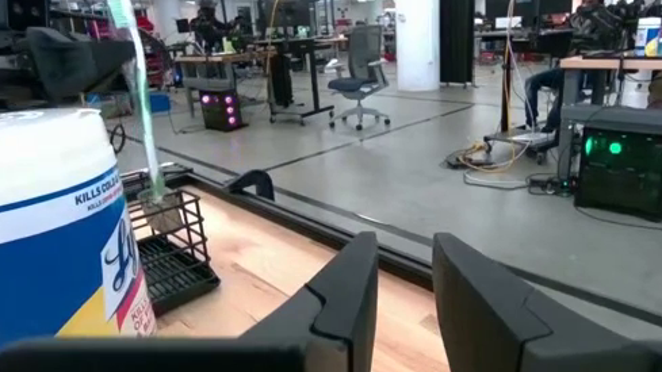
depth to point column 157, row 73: 5.9m
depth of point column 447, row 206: 2.9m
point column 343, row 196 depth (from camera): 3.1m
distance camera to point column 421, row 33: 5.7m
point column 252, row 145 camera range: 4.5m
